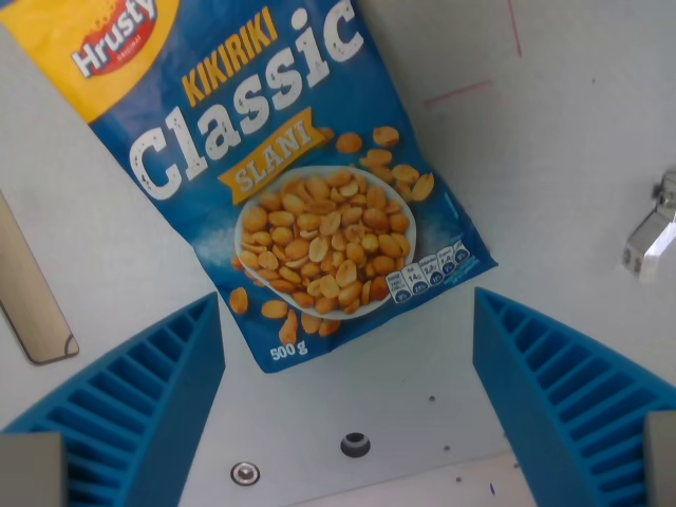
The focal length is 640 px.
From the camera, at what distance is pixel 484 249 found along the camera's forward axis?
0.331 meters

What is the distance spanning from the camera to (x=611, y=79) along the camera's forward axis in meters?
0.310

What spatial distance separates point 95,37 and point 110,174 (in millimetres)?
71

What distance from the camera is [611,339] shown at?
0.371 m

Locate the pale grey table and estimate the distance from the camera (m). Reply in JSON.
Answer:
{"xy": [549, 158], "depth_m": 0.326}

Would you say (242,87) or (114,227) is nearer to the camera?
(242,87)

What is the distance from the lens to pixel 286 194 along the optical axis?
30.3 cm

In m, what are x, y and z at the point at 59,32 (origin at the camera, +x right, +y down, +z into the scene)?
(-0.122, -0.099, 0.280)

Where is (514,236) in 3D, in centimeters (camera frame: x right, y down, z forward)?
(9.3, -1.3, 34.3)

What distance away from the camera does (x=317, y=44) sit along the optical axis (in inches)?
10.65

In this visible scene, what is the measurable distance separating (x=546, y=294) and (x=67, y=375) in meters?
0.280

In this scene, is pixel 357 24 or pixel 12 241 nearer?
pixel 357 24

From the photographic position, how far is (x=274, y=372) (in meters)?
0.364

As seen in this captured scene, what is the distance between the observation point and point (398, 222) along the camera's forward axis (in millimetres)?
312

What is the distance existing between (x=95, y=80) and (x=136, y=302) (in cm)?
12.5

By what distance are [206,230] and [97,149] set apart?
6.8cm

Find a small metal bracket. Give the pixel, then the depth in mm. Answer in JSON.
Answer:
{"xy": [649, 232], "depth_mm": 333}

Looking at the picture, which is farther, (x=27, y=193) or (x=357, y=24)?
(x=27, y=193)

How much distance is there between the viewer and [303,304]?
33.8 centimetres
